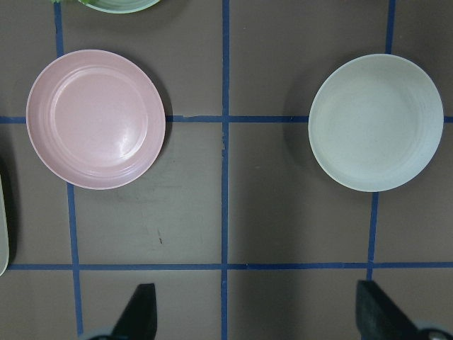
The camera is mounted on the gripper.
**Question:** You're trying to reach the pink plate located at 96,116. Move left or right?
**Answer:** left

**Question:** The pink plate located at 96,116: how far in front of the fingers, along the direction the hand points? Use millimeters. A rough figure will do. Number only.
**Answer:** 347

**Question:** My hand camera: how far up or down to the pink plate located at 96,116 from my aim? Use millimeters. A rough figure will do.
**Answer:** up: 101

